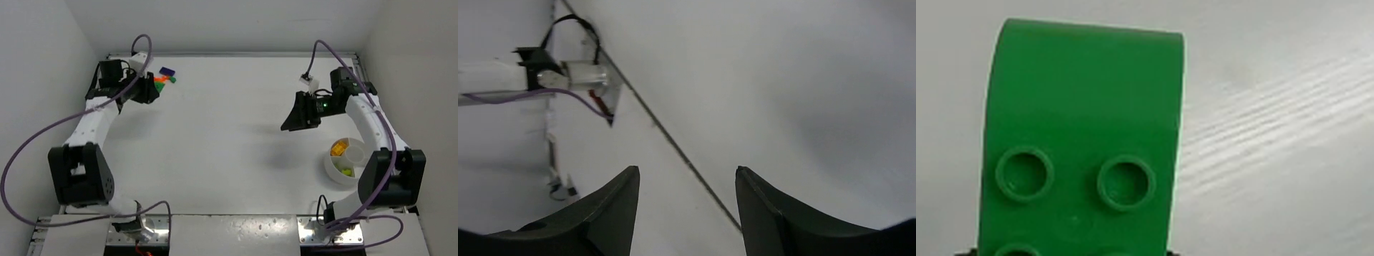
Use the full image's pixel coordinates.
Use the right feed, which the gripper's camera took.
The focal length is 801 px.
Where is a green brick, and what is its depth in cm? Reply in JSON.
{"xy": [1081, 149], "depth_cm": 13.2}
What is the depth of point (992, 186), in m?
0.133
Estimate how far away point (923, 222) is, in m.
0.311
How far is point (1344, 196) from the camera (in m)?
0.327
